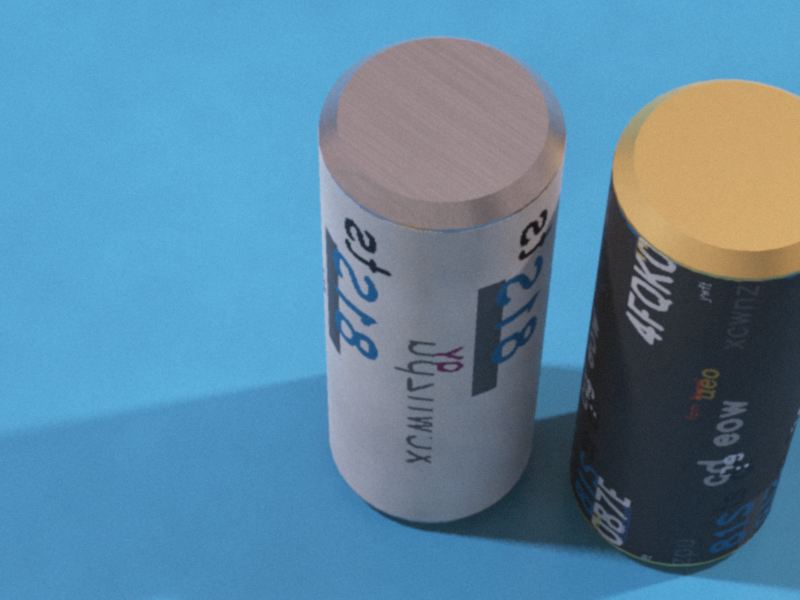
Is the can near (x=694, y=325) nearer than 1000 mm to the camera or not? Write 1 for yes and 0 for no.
1
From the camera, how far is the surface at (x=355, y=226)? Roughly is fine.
460 mm.
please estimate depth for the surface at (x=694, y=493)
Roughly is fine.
515 mm.
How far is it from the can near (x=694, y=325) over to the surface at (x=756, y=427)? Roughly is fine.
47 mm.
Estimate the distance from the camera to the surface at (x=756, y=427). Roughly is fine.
494 mm.
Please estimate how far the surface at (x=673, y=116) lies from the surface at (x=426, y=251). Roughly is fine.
60 mm.
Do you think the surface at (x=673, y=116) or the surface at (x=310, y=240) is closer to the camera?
The surface at (x=673, y=116).
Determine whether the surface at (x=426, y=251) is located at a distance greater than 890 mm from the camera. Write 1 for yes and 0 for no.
0
